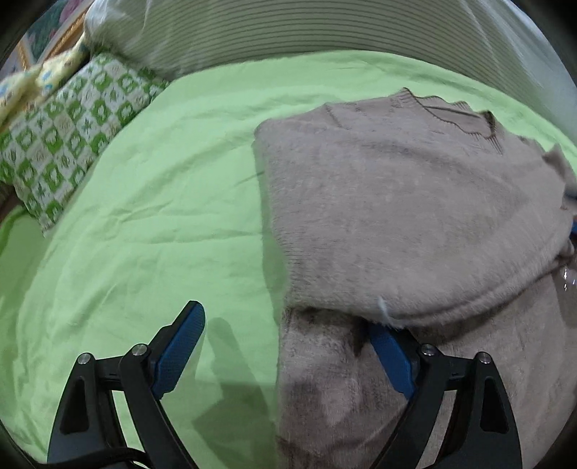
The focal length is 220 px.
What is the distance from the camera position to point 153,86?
265mm

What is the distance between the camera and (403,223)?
100 mm

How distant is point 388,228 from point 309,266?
0.043 m

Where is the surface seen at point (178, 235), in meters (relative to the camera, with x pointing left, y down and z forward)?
(0.072, -0.005, 0.141)

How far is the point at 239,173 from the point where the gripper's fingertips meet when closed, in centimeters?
9.8

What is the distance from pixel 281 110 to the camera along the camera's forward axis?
0.194m

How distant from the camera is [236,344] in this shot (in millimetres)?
103

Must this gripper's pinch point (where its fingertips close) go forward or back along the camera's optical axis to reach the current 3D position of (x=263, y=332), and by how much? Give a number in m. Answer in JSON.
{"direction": "back", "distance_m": 0.026}

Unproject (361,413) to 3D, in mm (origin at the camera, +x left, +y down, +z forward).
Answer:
(-37, 80, 78)

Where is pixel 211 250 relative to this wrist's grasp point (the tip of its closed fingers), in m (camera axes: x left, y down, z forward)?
(0.044, -0.030, 0.002)

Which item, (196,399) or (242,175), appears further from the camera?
(242,175)

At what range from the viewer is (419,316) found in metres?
0.076

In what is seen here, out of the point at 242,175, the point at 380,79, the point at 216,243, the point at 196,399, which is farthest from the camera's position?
the point at 380,79

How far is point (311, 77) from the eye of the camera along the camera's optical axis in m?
0.216

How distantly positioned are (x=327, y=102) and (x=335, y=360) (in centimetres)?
22.3

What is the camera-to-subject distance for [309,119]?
17.4 centimetres

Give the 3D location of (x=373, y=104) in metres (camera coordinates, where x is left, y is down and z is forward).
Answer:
(-0.090, -0.138, 0.179)

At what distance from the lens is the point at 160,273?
129 millimetres

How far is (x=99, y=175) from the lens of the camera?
8.16 inches

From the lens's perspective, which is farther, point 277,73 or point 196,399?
point 277,73

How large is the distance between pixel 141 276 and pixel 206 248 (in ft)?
0.173

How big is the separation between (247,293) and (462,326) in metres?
0.119

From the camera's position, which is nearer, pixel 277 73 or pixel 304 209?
pixel 304 209

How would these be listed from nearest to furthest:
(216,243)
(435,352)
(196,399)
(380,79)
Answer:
(435,352) → (196,399) → (216,243) → (380,79)

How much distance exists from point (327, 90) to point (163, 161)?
0.629 ft

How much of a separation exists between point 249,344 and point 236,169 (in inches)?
4.91

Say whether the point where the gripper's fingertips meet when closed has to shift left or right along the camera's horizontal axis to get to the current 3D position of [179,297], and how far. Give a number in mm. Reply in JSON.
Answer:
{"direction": "left", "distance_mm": 61}
